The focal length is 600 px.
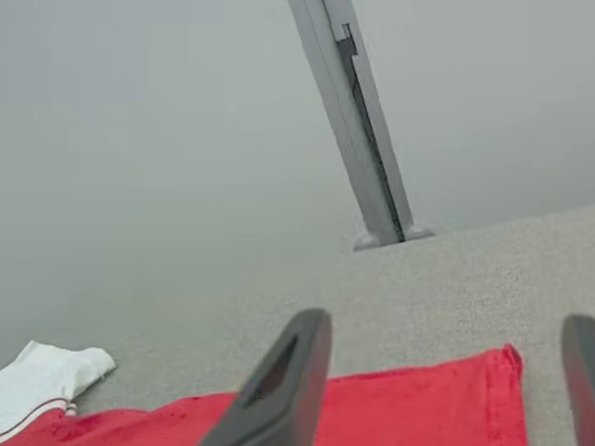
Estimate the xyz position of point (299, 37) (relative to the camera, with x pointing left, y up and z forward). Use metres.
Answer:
(-0.006, 0.204, 0.703)

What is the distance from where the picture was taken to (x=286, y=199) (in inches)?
31.36

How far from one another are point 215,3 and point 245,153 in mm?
169

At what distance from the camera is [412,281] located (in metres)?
0.40

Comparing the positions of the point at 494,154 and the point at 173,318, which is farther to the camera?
the point at 494,154

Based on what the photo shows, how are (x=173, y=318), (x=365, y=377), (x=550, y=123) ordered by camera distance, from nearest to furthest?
1. (x=365, y=377)
2. (x=173, y=318)
3. (x=550, y=123)

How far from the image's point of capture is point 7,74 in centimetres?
81.6

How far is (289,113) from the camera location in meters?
0.74

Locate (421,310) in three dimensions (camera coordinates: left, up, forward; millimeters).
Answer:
(-75, -53, 359)

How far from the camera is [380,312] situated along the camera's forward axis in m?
0.38

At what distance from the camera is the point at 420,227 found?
77.1 cm

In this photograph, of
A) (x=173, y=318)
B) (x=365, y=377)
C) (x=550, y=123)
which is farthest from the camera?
(x=550, y=123)

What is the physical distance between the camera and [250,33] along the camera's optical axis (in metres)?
0.71

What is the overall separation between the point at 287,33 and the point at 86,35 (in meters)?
0.23

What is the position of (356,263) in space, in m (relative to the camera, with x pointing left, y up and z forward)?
(-0.045, -0.031, 0.463)

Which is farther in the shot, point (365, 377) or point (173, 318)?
point (173, 318)

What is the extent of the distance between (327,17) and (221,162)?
0.22 metres

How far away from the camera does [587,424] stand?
0.08 meters

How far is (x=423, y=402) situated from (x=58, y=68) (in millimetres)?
665

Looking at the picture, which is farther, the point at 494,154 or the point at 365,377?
the point at 494,154

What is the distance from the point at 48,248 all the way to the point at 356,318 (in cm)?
66.1

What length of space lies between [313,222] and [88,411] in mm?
452

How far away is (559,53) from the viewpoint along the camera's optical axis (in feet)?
2.07
